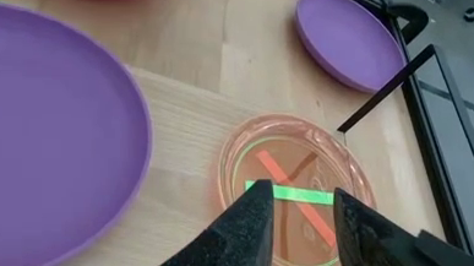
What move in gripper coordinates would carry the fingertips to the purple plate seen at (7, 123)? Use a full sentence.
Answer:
The TCP reaches the purple plate seen at (7, 123) after a tool-frame translation of 179 mm to the left, 35 mm down and 149 mm forward.
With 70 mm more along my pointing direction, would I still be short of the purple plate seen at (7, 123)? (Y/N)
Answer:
Y
